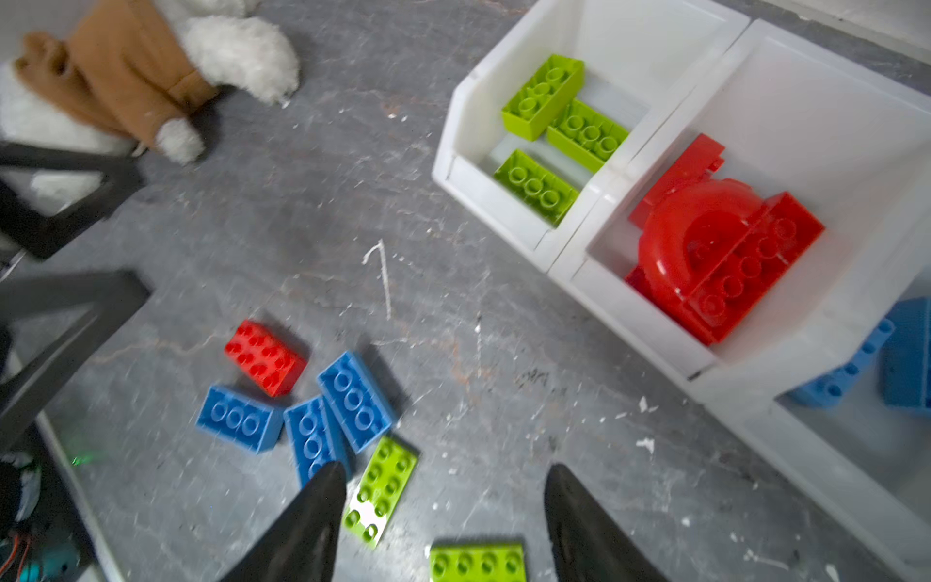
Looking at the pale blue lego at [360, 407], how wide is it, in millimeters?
Approx. 39 millimeters.
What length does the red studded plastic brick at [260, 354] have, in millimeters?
Approx. 67 millimeters.
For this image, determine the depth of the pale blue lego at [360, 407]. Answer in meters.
Approx. 0.245 meters.
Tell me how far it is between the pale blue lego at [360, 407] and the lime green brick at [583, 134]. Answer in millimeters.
Approx. 265 millimeters.
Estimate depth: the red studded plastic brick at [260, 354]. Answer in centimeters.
Approx. 27.3 centimeters.
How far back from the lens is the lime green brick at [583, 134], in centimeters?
Approx. 25.9 centimeters.
